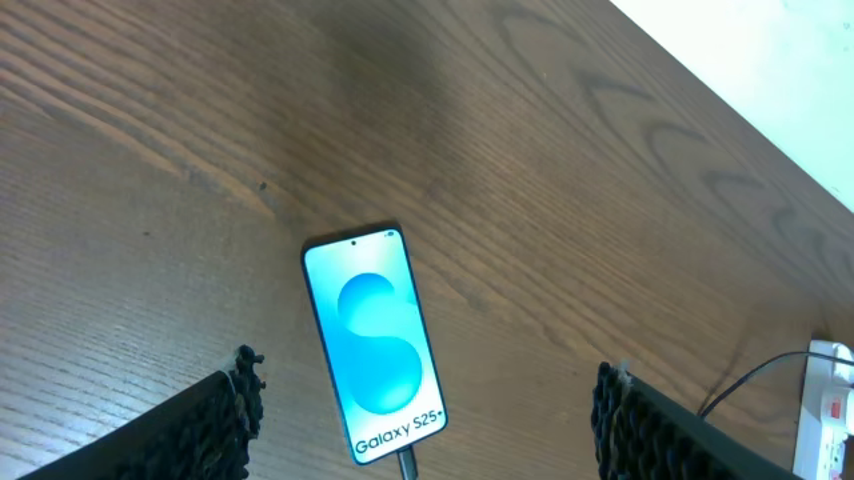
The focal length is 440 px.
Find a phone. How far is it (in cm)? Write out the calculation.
Location: (356, 268)
Edges: (326, 355), (424, 330)
Size in the image = √((424 − 326)² + (355 − 330)²) = 101 px
True size ≈ 7.2 cm
Depth = focal length × true size ÷ size in the image = 440 × 7.2 ÷ 101 = 31.4 cm
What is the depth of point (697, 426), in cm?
7.0
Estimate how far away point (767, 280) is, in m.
0.520
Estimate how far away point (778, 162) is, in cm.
54.9
